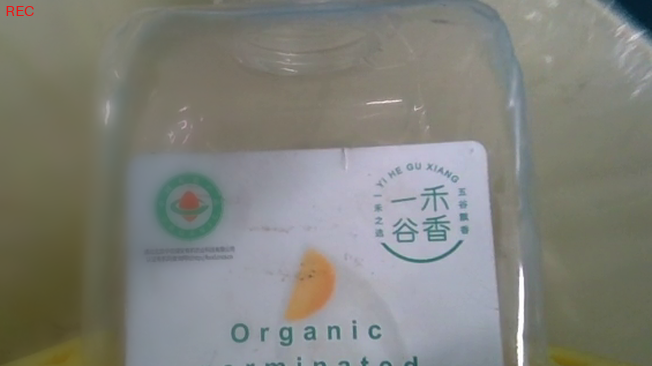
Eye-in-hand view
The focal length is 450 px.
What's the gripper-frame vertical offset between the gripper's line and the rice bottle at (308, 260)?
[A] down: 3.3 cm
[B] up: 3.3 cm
[B]
